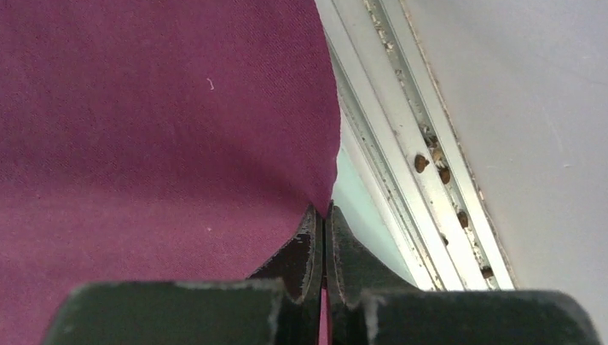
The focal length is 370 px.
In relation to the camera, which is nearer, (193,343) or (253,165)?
(193,343)

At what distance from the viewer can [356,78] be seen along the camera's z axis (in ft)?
0.596

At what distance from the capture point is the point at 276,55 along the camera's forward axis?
14.8 centimetres

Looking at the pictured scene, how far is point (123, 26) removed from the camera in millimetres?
154

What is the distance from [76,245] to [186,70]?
9.5 centimetres

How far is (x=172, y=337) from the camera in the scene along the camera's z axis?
0.103 feet

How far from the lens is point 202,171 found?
0.168 metres

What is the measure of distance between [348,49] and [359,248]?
0.376ft

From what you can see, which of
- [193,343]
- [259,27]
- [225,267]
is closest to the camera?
[193,343]

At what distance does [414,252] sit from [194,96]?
0.143m

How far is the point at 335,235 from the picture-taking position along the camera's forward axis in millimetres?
106

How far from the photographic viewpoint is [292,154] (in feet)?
0.514

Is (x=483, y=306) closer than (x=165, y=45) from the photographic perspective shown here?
Yes

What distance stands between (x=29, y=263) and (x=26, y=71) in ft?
0.279

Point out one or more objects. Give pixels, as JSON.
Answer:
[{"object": "aluminium rail", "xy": [407, 137]}, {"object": "grey wall", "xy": [559, 95]}]

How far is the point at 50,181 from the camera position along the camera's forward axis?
6.46 inches

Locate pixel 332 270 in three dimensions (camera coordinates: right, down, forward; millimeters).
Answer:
(7, 22, 83)

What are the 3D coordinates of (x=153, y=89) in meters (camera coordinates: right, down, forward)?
(-0.064, -0.035, 0.160)
